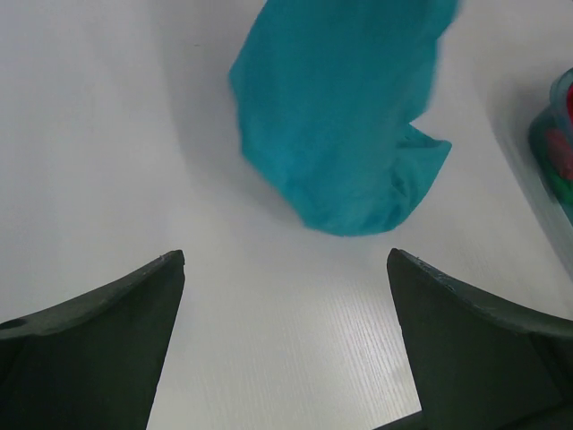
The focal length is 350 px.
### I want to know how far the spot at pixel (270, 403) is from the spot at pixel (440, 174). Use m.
Approximately 0.362 m.

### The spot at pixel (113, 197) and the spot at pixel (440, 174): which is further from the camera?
The spot at pixel (440, 174).

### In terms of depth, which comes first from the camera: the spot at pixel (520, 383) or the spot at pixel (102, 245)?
The spot at pixel (520, 383).

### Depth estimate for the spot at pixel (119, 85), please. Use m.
Approximately 0.443 m.

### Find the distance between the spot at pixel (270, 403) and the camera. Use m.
Approximately 0.369 m.

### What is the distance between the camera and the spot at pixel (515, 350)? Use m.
Approximately 0.066 m.

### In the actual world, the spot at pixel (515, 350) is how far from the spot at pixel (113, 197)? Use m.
Approximately 0.423 m.

